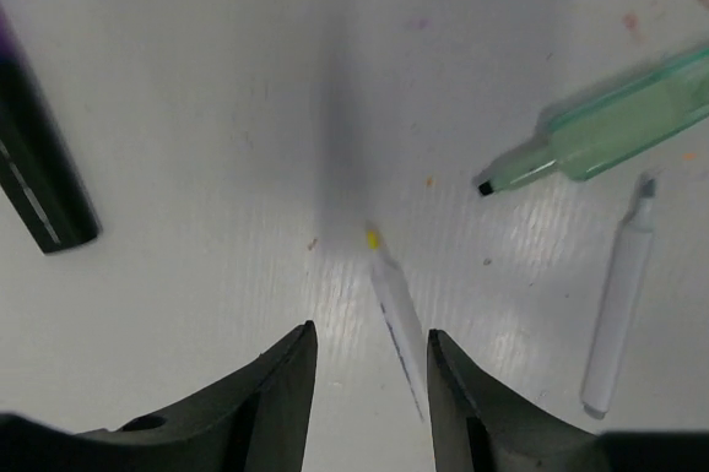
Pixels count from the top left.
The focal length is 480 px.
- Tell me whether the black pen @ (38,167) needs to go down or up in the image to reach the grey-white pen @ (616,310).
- down
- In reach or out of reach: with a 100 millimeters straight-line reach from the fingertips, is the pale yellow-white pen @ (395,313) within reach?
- yes
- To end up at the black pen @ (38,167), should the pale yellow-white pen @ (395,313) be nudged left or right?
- left
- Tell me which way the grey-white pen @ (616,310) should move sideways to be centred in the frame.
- left
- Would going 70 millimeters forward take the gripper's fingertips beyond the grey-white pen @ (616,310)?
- yes
